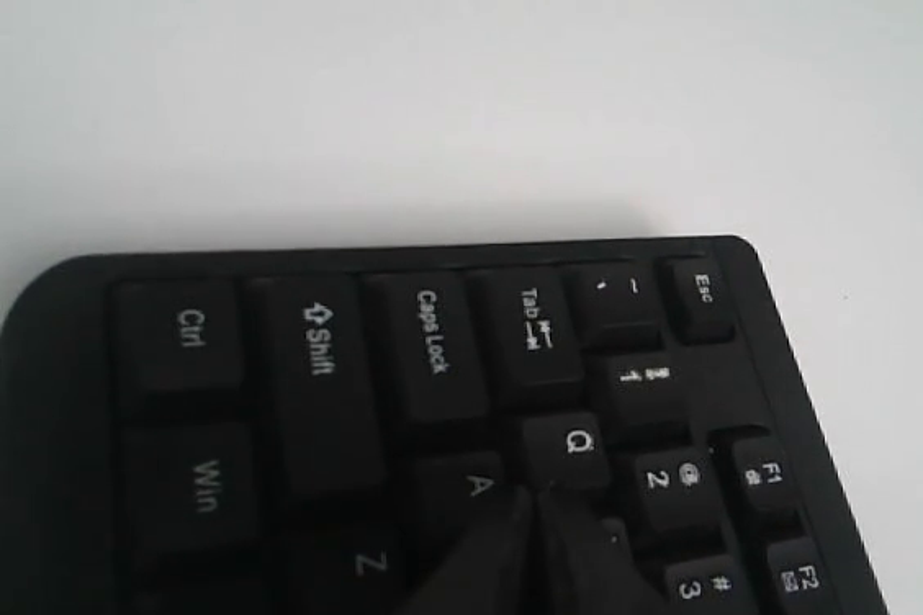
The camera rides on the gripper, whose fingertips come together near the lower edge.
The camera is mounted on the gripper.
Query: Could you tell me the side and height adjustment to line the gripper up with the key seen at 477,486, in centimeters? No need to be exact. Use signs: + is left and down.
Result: 1, -1
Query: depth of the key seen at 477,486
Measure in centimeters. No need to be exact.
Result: 13
